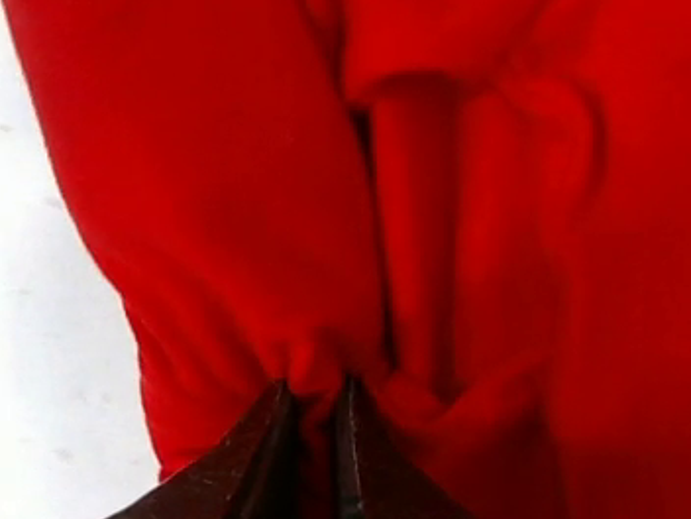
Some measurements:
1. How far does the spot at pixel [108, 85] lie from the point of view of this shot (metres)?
~0.135 metres
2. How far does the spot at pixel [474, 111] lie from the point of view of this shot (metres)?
~0.125 metres
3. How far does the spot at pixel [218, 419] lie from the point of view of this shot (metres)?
~0.142 metres
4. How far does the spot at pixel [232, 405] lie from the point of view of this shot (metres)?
~0.140 metres
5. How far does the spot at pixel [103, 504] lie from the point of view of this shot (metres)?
~0.225 metres
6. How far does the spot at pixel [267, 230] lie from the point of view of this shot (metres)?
~0.130 metres
